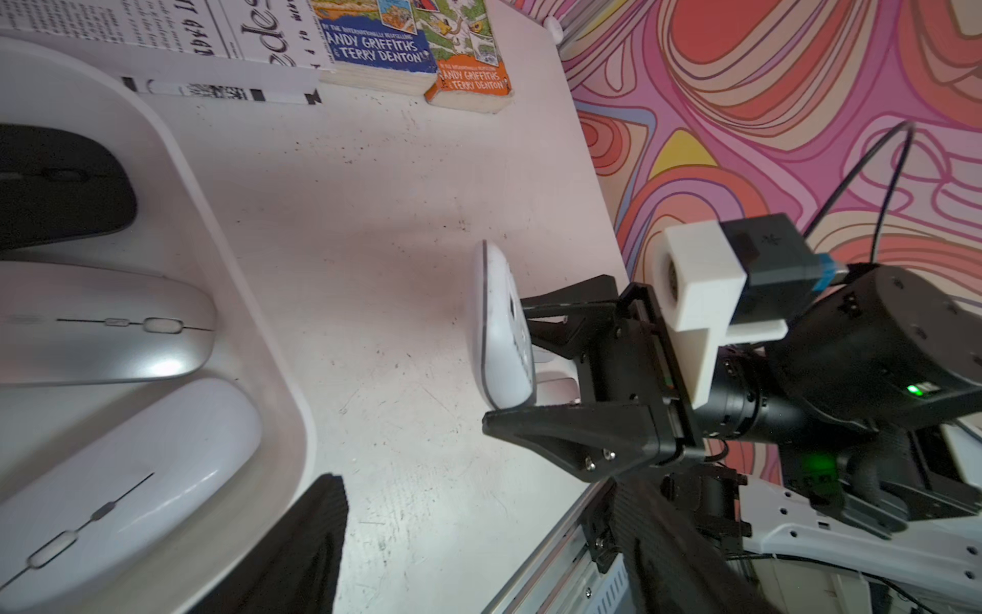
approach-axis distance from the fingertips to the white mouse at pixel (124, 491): 5 cm.
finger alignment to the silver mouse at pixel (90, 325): Left: 20 cm and up: 0 cm.
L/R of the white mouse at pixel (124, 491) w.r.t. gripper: Left.
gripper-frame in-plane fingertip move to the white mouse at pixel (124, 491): Left: 18 cm and down: 7 cm.
